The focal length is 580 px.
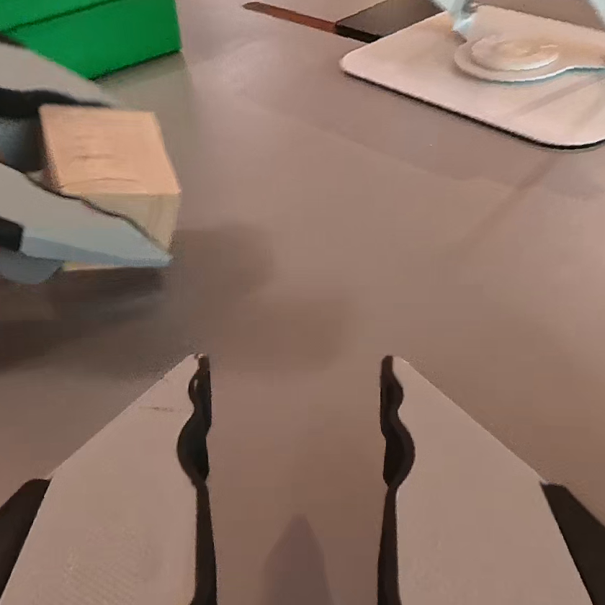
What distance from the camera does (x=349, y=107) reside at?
1.488ft

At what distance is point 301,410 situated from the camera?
237mm

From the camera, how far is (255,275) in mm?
312

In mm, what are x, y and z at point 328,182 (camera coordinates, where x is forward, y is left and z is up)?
(376, -16, 68)

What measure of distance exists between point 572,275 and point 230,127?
0.264 metres

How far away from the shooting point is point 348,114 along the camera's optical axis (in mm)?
447

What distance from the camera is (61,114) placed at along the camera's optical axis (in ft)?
0.910

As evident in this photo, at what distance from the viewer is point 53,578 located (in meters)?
0.070

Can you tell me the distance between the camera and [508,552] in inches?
2.98

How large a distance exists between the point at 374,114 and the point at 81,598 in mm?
417

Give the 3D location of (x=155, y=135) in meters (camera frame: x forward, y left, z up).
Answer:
(0.290, 0.069, 0.073)

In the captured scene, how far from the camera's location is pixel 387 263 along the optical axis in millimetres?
308

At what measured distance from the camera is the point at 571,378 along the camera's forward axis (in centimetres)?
23.8

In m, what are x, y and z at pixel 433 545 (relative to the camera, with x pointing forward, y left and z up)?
(0.076, -0.018, -0.034)
